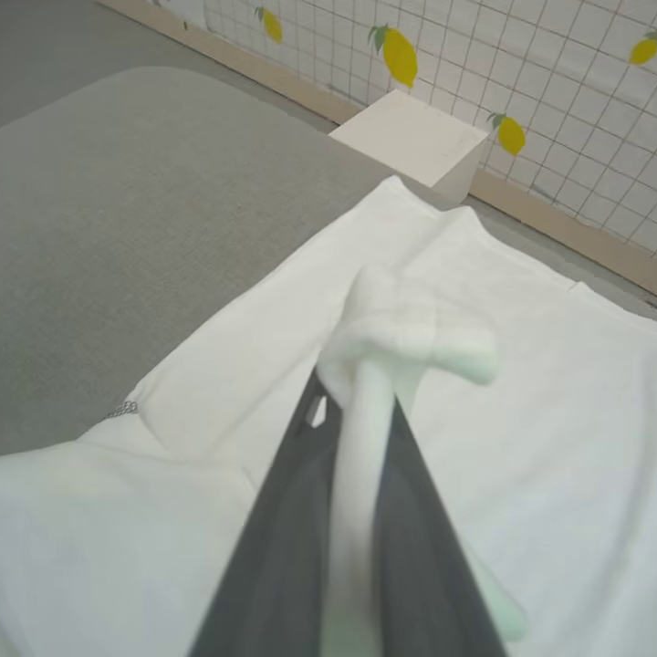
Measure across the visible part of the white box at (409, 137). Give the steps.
Actual span ≈ 24.6 cm
Endpoints: (360, 112), (475, 170)
Span in pixels = √((475 − 360)² + (170 − 112)²) = 129 px
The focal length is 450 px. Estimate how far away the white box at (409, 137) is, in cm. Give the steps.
Distance from the camera = focal length × actual span ÷ span in pixels = 450 × 24.6 ÷ 129 = 85.8 cm
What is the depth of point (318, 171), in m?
0.42
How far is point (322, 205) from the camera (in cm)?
39.2
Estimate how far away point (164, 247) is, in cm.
35.1
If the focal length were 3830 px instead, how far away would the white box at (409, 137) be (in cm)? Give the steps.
Distance from the camera = focal length × actual span ÷ span in pixels = 3830 × 24.6 ÷ 129 = 730.4 cm
